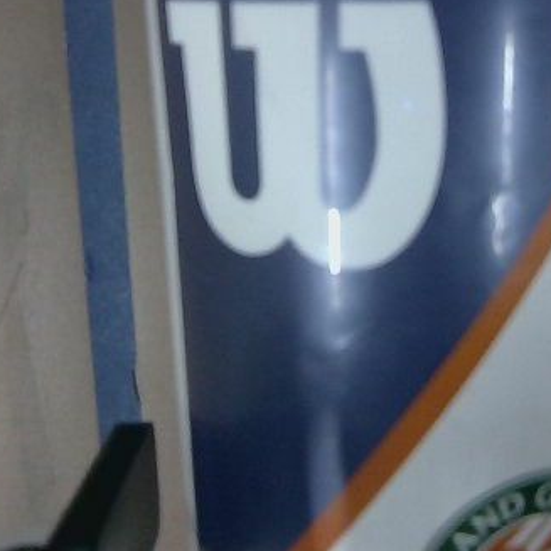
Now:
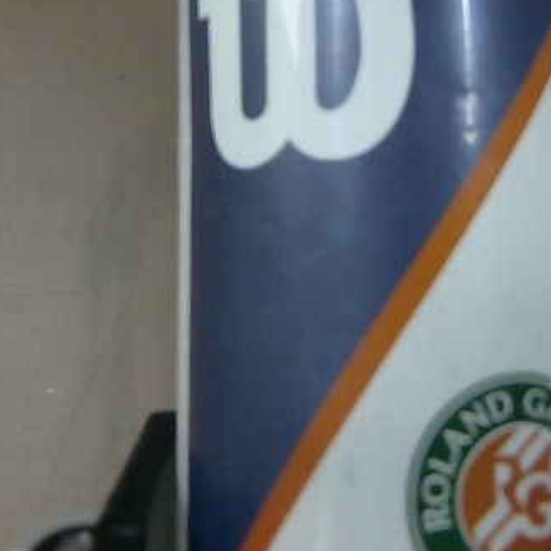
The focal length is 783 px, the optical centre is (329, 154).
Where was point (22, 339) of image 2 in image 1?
out of view
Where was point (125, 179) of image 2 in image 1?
out of view
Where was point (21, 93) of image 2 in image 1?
out of view
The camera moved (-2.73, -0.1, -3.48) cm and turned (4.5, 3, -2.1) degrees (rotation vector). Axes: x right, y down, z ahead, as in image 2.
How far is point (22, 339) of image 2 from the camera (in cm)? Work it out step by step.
In image 1: out of view, so can't triangulate
Depth by eye ≈ 20.2 cm
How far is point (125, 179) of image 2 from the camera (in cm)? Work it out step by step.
In image 1: out of view, so can't triangulate
Depth by eye ≈ 19.7 cm
